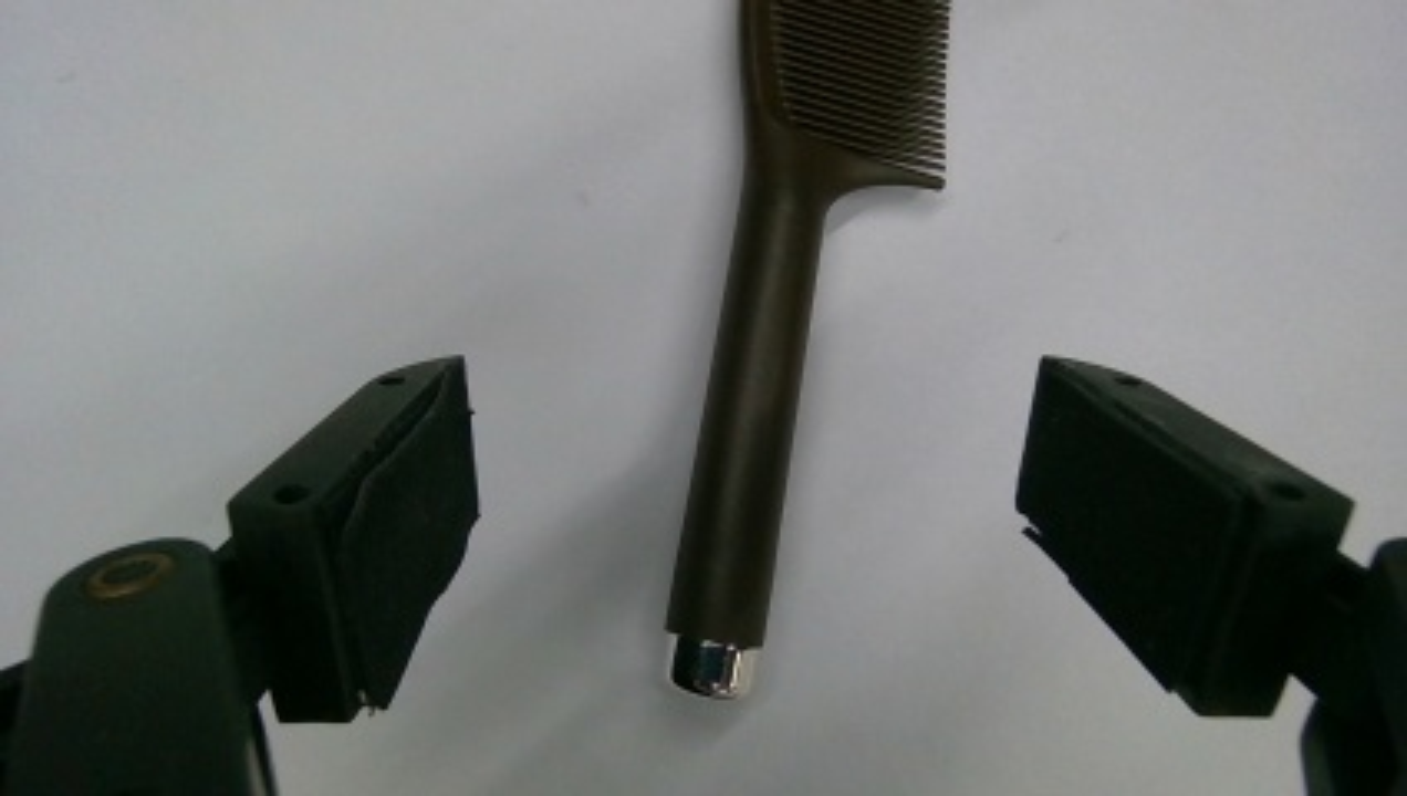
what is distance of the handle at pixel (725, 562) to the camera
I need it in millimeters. That's 132mm.
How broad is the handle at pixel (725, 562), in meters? Roughly 0.018m.
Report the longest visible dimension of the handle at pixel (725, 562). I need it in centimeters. Looks like 9.3cm.
